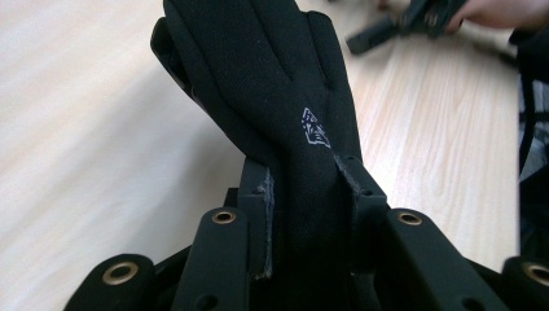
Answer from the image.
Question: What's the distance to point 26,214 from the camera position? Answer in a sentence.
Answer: From where the picture was taken, point 26,214 is about 14.5 centimetres away.

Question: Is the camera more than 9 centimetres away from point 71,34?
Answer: yes

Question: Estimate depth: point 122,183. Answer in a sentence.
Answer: The distance between the lens and point 122,183 is 16.3 centimetres.

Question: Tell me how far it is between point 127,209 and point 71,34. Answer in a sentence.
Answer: Measured point to point, point 127,209 and point 71,34 are 13.8 centimetres apart.

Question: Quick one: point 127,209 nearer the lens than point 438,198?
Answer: yes

